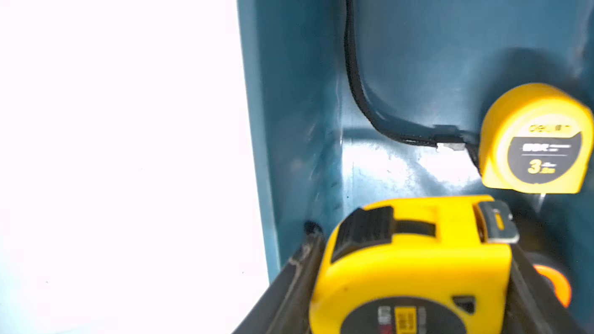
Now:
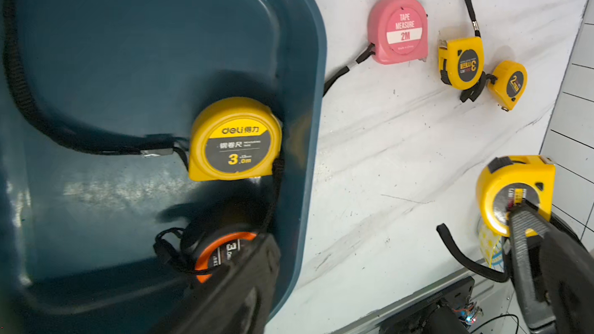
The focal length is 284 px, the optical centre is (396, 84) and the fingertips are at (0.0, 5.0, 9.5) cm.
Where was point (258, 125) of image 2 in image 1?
[571, 124]
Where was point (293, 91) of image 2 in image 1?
out of view
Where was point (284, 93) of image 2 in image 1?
out of view
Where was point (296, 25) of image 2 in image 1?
out of view
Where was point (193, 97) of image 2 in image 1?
[480, 82]
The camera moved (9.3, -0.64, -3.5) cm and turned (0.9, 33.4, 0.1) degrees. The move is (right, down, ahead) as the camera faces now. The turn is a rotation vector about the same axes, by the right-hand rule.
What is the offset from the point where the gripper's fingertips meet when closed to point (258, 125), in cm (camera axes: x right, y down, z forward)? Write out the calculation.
Same point in image 1: (571, 124)
Lens distortion: small
With the camera's turn undone = (571, 124) rotated by (-0.9, -33.4, -0.1) degrees = (387, 122)
Parallax in x = 387 - 258 = 129 px
Pixels from centre = 387 - 396 = -9 px
Depth = (focal length * move right - pixels from centre * move ahead) / parallax = (284 * 9.3 - (-9) * (-3.5)) / 129 = (2641.2 - 31.5) / 129 = 2609.7 / 129 = 20.2 cm
Right of the camera = (x - centre x) * depth / focal length = (258 - 396) * 20.2 / 284 = -9.8 cm
Down from the camera = (y - centre y) * depth / focal length = (125 - 84) * 20.2 / 284 = 2.9 cm
Offset = (right, down, depth) - fingertips = (-9.8, 2.9, 20.2) - (0.0, 5.0, 9.5) = (-9.8, -2.1, 10.7) cm
Would the fingertips close on that exact spot? no
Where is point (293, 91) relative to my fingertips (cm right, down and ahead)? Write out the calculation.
Same point in image 1: out of view, so can't triangulate
Depth by eye ≈ 20.8 cm
Right of the camera = (x - centre x) * depth / focal length = (293 - 396) * 20.8 / 284 = -7.5 cm
Down from the camera = (y - centre y) * depth / focal length = (91 - 84) * 20.8 / 284 = 0.5 cm
Offset = (right, down, depth) - fingertips = (-7.5, 0.5, 20.8) - (0.0, 5.0, 9.5) = (-7.5, -4.5, 11.3) cm
Would the fingertips close on that exact spot? no
